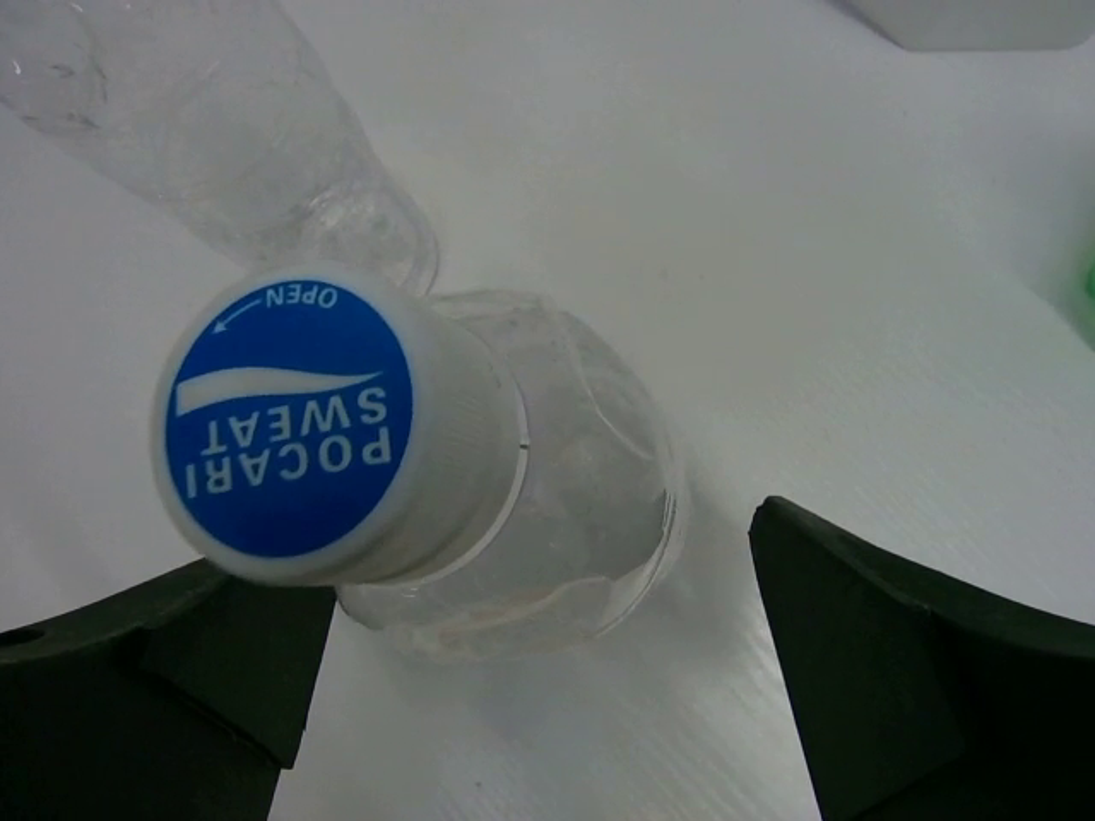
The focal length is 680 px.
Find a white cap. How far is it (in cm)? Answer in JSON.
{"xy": [339, 435], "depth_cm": 5.6}
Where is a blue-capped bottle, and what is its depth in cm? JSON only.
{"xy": [454, 460], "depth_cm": 6.0}
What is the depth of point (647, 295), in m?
0.27
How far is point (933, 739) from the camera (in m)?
0.08
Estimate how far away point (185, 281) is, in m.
0.30
